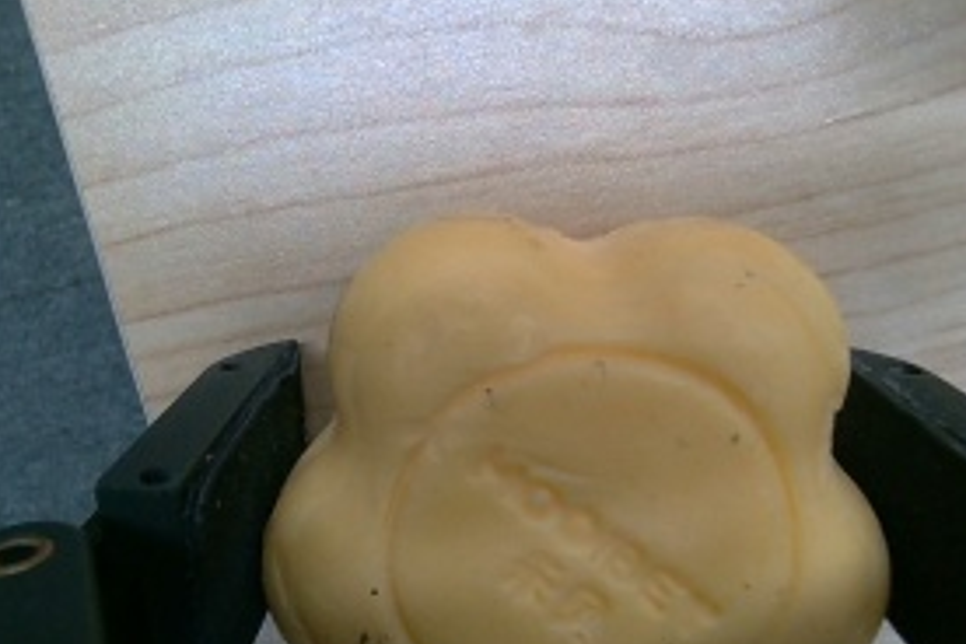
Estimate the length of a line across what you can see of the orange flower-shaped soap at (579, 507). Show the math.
True size ≈ 5.3 cm
Opposite edges: (278, 507), (866, 507)
Size in pixels = 866 − 278 = 588 px
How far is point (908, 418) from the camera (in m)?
0.075
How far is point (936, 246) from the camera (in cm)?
9.7
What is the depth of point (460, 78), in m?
0.094
